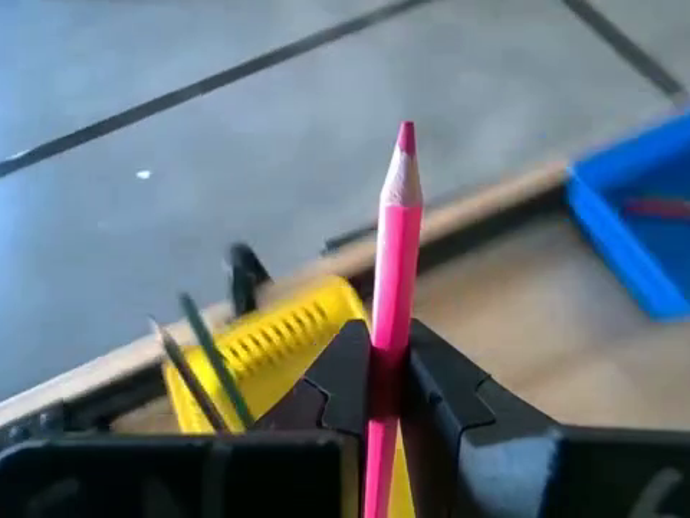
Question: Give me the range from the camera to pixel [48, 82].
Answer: About 1810 millimetres.

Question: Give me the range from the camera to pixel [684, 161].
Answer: About 334 millimetres.

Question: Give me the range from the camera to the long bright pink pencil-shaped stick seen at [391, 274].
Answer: About 82 millimetres.

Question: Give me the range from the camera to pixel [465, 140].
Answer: About 1405 millimetres.

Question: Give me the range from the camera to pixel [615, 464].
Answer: About 35 millimetres.

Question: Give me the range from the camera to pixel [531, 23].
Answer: About 1604 millimetres.

